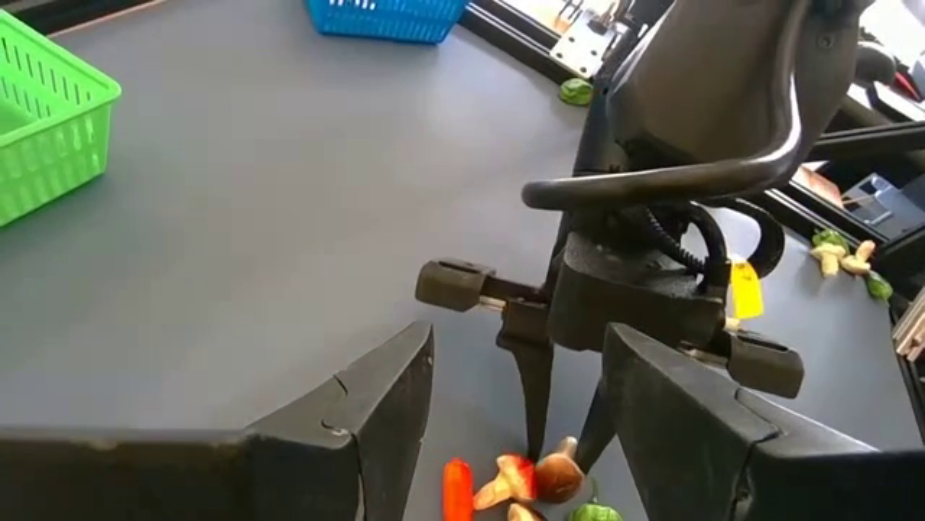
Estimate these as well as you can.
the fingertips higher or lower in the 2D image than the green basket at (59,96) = Lower
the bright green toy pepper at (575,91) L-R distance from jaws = Right 10.2 cm
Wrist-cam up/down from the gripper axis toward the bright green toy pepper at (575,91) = Up
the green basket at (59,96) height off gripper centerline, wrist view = Up 5.6 cm
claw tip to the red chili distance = 14.4 cm
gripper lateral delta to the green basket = Left 21.8 cm
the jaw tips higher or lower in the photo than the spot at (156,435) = Higher
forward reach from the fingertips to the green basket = 15.3 cm
